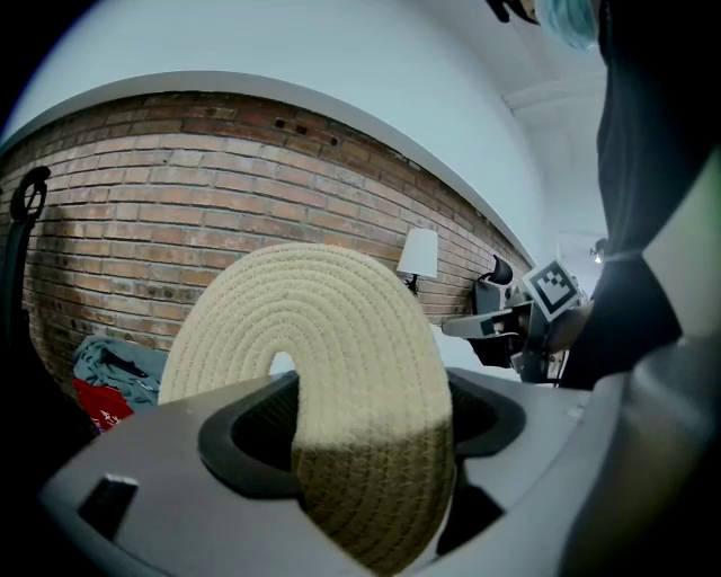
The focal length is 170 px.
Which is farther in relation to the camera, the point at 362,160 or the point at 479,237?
the point at 479,237

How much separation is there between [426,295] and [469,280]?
1.409 ft

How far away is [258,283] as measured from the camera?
0.089m

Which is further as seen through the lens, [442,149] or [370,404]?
[442,149]

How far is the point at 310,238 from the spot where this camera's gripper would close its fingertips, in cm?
50.9

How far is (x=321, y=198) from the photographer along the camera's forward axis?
523 millimetres

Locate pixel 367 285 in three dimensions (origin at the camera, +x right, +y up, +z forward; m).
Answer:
(0.003, 0.001, 0.087)

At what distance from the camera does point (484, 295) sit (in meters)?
0.953

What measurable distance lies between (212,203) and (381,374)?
61.2cm

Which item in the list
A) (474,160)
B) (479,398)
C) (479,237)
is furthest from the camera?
(479,237)

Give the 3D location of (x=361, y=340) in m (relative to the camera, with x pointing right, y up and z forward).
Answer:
(0.000, -0.027, 0.083)

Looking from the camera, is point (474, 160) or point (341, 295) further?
point (474, 160)

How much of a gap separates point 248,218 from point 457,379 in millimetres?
589

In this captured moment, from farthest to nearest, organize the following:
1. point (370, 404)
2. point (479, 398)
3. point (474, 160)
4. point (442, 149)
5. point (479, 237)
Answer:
point (479, 237), point (474, 160), point (442, 149), point (370, 404), point (479, 398)

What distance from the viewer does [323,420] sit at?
2.95 inches

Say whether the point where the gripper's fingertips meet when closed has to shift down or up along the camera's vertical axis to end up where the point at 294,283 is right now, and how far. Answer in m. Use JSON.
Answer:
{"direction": "up", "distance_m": 0.056}

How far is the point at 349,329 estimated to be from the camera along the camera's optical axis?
85mm

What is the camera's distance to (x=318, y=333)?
8.8 centimetres

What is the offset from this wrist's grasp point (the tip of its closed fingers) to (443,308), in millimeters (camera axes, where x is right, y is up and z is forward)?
(471, -66, 833)

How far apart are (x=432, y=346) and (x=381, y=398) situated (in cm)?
3.6

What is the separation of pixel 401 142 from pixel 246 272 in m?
0.700

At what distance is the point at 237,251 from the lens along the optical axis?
1.441 ft

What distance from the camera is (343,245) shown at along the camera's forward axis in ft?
1.942

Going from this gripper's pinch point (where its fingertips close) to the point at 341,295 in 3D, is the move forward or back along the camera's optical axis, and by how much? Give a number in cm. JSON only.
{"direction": "back", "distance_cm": 2.1}

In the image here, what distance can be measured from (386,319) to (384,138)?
69.9cm

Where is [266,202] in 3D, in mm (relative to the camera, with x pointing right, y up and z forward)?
(-292, 263, 448)

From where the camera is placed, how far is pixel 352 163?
0.539m
